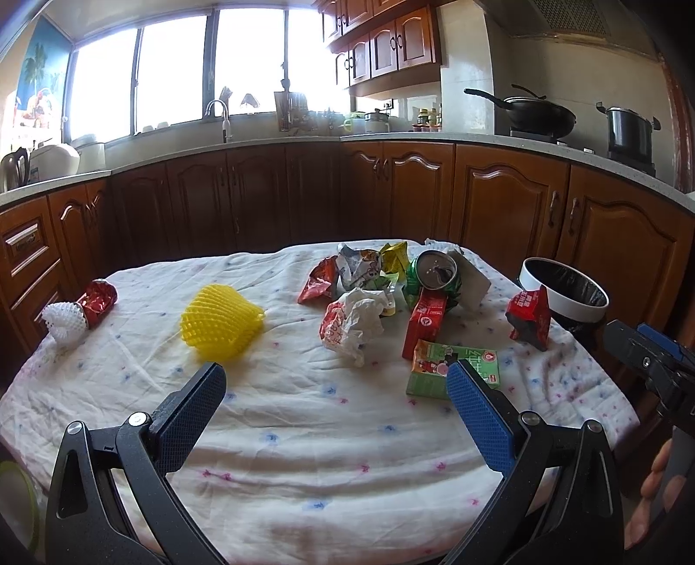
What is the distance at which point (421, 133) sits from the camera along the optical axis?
92.8cm

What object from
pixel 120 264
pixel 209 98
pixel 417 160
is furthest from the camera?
pixel 209 98

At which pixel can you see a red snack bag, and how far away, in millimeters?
(529, 315), 253 millimeters

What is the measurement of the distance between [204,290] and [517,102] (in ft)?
3.697

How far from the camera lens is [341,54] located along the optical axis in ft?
5.216

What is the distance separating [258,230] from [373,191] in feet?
2.320

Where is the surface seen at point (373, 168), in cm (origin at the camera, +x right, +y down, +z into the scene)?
(20.4, -61.5, 130.3)

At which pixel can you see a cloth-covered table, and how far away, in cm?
[282, 413], 20.7 cm

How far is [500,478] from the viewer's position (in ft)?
0.433

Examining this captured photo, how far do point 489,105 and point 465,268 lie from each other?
3.580 feet

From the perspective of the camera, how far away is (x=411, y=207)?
3.750 feet

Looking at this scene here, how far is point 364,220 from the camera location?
150.9 cm

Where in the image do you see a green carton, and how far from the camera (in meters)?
(429, 370), 0.215 meters

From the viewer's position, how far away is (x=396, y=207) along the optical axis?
1.231 meters

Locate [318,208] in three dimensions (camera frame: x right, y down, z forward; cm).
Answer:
(-10.3, -49.2, 165.7)

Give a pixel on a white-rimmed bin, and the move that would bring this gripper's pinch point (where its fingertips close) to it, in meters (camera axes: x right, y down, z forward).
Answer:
(564, 289), offset (0.492, -0.027, 0.288)

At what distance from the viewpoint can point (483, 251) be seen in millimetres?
854

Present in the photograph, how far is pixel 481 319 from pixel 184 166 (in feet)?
4.923

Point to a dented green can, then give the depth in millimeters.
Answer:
(431, 274), 292 millimeters

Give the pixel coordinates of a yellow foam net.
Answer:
[221, 322]

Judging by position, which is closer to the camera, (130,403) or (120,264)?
(130,403)

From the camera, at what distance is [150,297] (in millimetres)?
383

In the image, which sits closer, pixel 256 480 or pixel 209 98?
pixel 256 480
